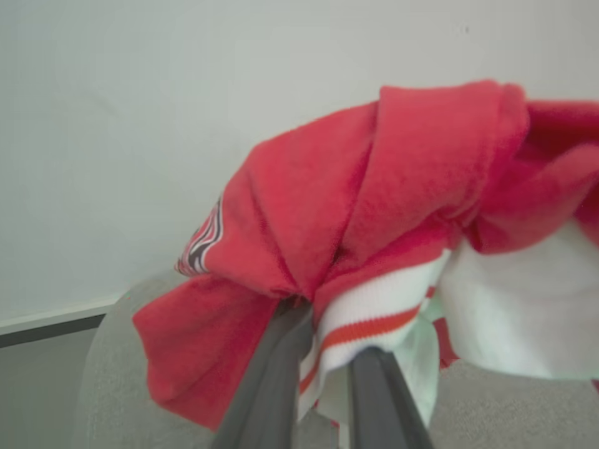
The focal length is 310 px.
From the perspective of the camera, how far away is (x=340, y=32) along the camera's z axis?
393 millimetres

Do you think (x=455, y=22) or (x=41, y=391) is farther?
(x=41, y=391)

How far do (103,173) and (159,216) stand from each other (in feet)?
0.303

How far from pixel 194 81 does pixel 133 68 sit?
0.211 ft

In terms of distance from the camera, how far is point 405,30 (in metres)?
0.406

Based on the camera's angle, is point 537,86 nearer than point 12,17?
No

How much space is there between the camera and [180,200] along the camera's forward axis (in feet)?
1.590

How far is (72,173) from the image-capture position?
0.426 meters

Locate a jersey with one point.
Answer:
(405,188)

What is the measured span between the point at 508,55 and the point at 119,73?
539mm

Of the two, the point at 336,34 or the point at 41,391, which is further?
the point at 41,391

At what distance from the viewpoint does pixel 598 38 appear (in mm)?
463

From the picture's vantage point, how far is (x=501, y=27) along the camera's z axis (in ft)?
1.397

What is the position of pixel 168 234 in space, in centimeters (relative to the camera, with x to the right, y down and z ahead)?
(-21.1, 1.8, 51.5)

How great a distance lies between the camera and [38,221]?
1.484 ft

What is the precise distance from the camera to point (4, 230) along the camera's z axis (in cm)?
44.8

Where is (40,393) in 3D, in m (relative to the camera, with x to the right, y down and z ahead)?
(-0.450, 0.294, 0.529)

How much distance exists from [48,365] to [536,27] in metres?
1.003
